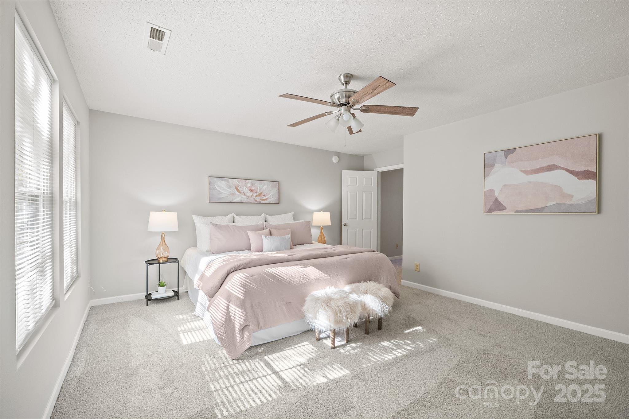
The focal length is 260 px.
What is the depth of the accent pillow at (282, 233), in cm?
397.1
